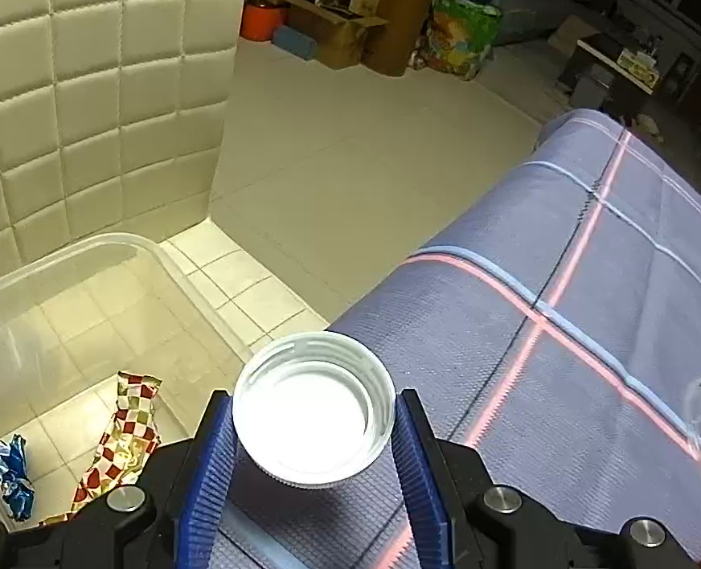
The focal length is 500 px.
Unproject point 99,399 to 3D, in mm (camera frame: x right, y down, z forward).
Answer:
(-245, 114, 433)

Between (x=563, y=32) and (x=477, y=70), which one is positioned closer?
(x=477, y=70)

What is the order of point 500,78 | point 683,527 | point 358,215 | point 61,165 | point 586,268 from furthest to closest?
point 500,78 → point 358,215 → point 61,165 → point 586,268 → point 683,527

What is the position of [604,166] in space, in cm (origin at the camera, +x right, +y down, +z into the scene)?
(22.5, -10.3, 38.8)

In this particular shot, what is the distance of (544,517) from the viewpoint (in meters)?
0.072

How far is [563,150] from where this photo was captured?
15.13 inches

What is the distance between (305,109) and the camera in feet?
5.825

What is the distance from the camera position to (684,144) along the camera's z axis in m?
3.405

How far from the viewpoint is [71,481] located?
1.207 ft

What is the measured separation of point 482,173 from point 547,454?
180.6 cm

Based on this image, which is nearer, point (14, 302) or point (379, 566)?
point (379, 566)

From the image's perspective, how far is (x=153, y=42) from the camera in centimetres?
38.2

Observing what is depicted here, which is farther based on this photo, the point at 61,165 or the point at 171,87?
the point at 171,87

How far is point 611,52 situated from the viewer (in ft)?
8.895

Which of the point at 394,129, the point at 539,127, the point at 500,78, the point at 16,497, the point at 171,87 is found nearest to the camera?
the point at 16,497

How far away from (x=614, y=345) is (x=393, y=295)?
12.6 centimetres

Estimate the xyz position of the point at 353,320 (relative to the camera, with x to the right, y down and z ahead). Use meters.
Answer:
(0.001, 0.015, 0.214)

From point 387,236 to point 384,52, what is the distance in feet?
3.768

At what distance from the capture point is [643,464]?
0.192 metres

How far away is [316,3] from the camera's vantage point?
192.4 centimetres

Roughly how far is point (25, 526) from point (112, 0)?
1.472 feet

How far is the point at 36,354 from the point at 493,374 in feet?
1.273

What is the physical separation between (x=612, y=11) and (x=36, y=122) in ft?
20.096
